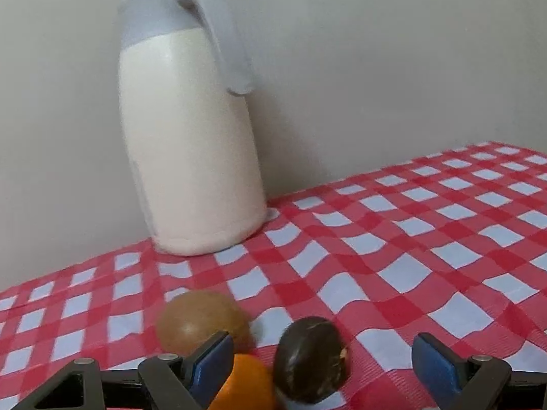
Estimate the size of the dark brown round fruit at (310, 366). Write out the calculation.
True size: about 4.3 cm
Endpoints: (310, 316), (310, 403)
Size in the image = 403 - 316 = 87 px
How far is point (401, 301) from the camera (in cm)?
24.9
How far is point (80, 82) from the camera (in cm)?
34.2
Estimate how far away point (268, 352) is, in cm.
22.1
